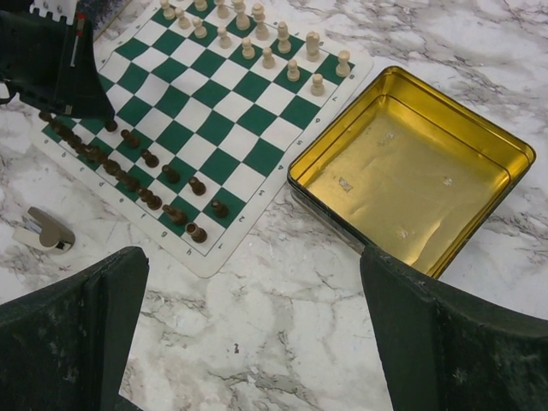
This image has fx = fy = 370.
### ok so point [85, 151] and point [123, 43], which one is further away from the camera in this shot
Point [123, 43].

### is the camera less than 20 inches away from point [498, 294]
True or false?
True.

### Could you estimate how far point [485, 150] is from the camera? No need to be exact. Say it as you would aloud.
Fifteen inches.

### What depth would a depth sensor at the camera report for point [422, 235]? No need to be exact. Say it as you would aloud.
Fifteen inches.

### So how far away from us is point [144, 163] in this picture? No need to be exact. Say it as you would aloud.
Eighteen inches.

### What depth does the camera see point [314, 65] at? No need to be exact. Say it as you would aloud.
Nineteen inches.

